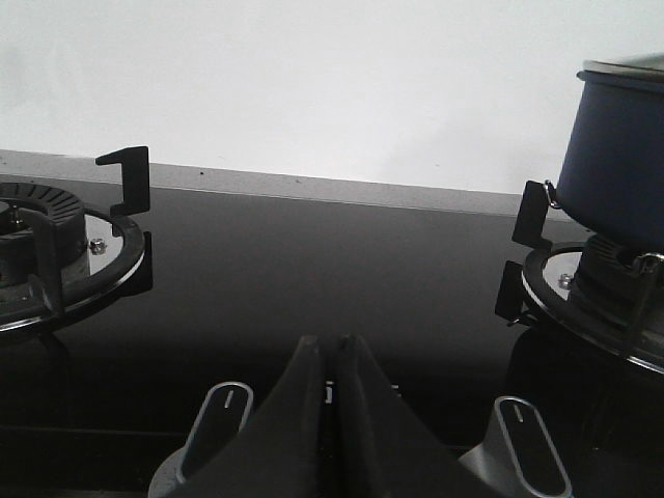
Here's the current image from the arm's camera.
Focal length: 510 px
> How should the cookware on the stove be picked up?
Level and slowly, after checking it isn't hot.
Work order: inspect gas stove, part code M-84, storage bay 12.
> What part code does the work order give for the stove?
The part code is M-84.
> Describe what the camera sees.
A shiny black gas stove top has a burner on each side, and a dark blue pot sits on the right one. A pale wall rises behind it. Dark gripper parts reach in from the bottom of the view, with a knob-like control on either side of them.
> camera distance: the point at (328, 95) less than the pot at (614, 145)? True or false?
False
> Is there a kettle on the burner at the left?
No, that burner has nothing on it.
